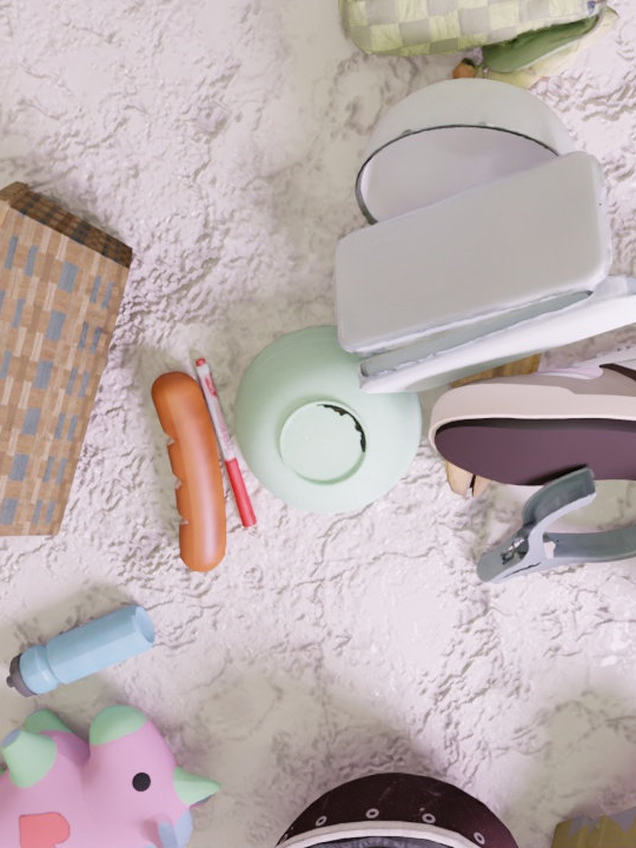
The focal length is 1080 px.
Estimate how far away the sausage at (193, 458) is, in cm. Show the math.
Edge pixels: (176, 370), (212, 569)
Physical size parallel to the image plane ≈ 16.0 cm
Size in pixels = √((212 − 176)² + (569 − 370)²) = 202 px
Depth = focal length × physical size ÷ size in pixels = 1080 × 16.0 ÷ 202 = 85.5 cm
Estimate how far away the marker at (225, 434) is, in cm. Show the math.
Edge pixels: (198, 357), (251, 527)
Physical size parallel to the image plane ≈ 14.2 cm
Size in pixels = √((251 − 198)² + (527 − 357)²) = 178 px
Depth = focal length × physical size ÷ size in pixels = 1080 × 14.2 ÷ 178 = 86.2 cm
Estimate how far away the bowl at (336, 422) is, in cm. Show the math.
Edge pixels: (248, 366), (395, 485)
Physical size parallel to the image plane ≈ 14.4 cm
Size in pixels = √((395 − 248)² + (485 − 366)²) = 189 px
Depth = focal length × physical size ÷ size in pixels = 1080 × 14.4 ÷ 189 = 82.3 cm
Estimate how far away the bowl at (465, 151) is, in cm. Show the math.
Edge pixels: (355, 193), (560, 119)
Physical size parallel to the image plane ≈ 15.0 cm
Size in pixels = √((560 − 355)² + (193 − 119)²) = 218 px
Depth = focal length × physical size ÷ size in pixels = 1080 × 15.0 ÷ 218 = 74.3 cm
